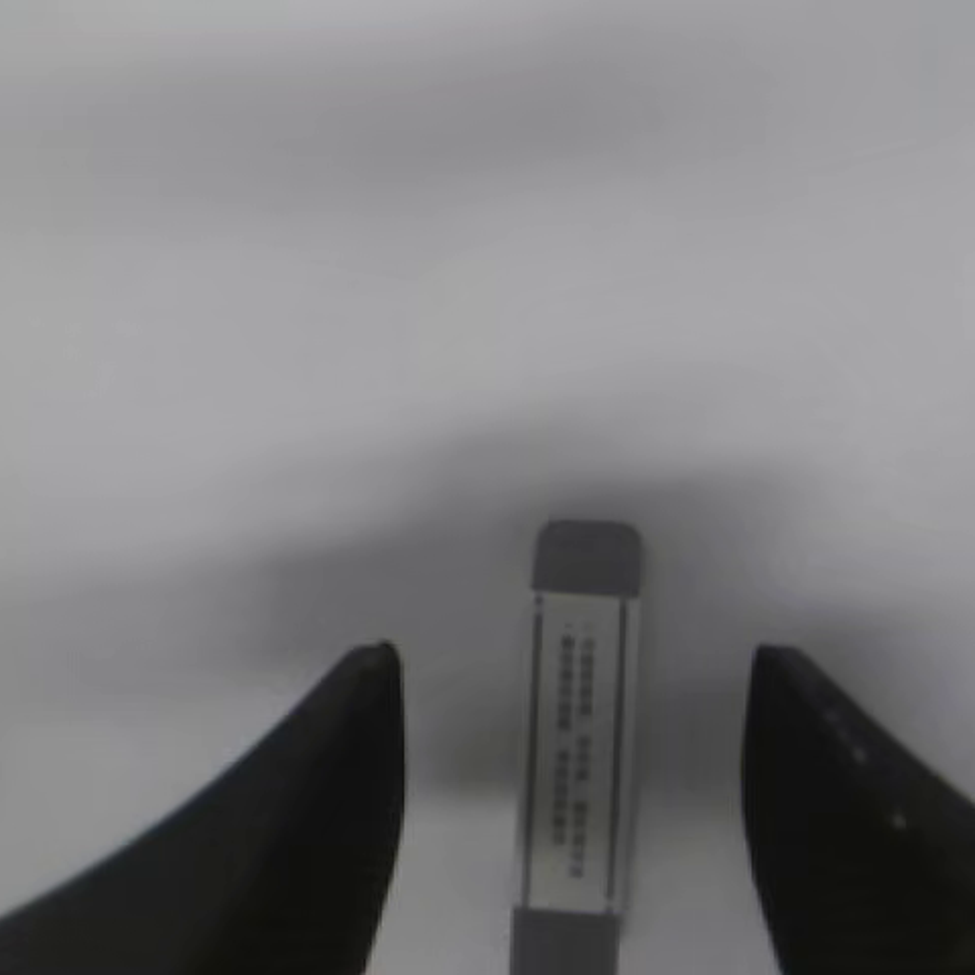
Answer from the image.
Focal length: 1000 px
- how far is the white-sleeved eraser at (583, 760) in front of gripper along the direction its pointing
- 0.6 inches
